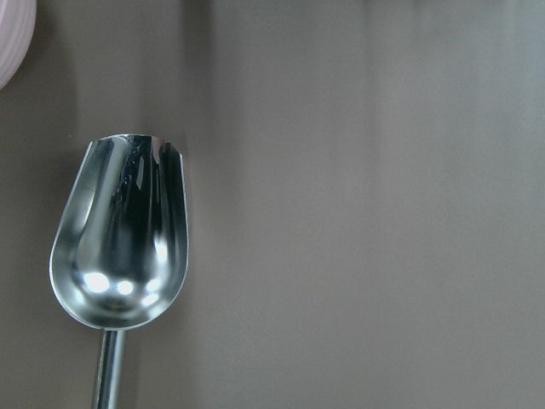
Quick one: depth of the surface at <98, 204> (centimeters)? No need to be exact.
The depth is 29 centimeters.

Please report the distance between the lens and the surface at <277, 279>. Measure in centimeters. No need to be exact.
The depth is 33 centimeters.

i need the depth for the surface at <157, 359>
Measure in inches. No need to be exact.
About 13 inches.

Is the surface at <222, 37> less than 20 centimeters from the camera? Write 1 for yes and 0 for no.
0

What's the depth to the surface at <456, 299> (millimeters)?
I'd estimate 346 millimeters.

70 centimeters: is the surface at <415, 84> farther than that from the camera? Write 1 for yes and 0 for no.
0

